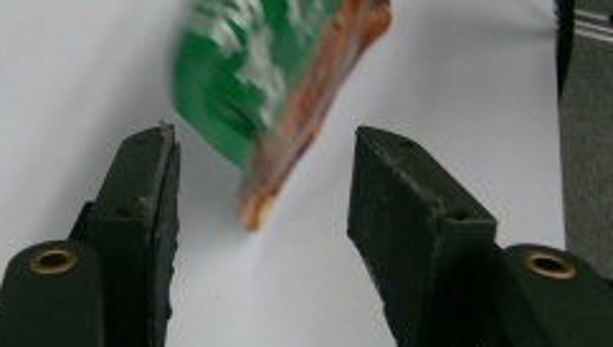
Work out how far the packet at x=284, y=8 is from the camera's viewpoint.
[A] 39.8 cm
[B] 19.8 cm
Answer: [B]
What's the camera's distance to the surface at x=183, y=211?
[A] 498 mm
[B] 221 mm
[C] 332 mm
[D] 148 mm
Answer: [C]
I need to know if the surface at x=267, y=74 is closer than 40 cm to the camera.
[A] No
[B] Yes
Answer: [B]
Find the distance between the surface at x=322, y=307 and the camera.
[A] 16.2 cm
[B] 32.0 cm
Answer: [B]
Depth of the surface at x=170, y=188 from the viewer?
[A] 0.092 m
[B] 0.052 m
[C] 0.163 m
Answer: [A]
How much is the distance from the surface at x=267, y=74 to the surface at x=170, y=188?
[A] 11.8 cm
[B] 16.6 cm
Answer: [A]
